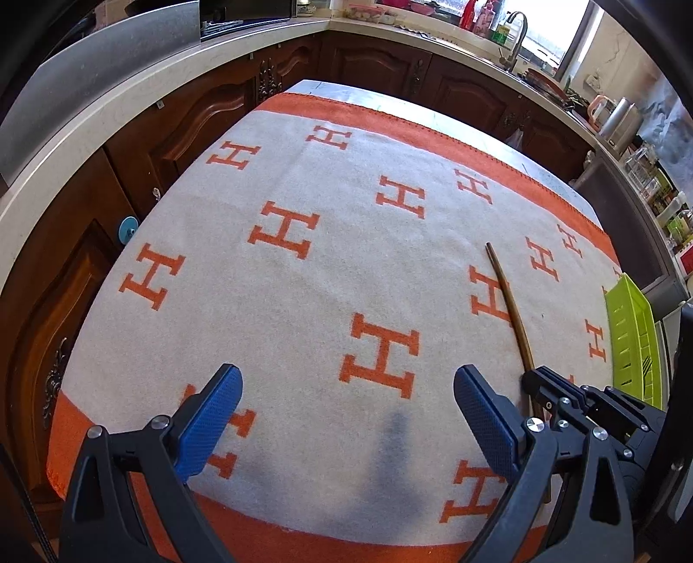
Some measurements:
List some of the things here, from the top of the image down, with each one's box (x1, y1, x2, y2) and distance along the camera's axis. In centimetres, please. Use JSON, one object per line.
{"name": "orange and white tablecloth", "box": [48, 93, 619, 563], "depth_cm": 18.8}
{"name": "blue round plastic object", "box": [118, 216, 139, 245], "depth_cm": 24.1}
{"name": "wooden stick", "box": [486, 242, 551, 504], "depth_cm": 15.1}

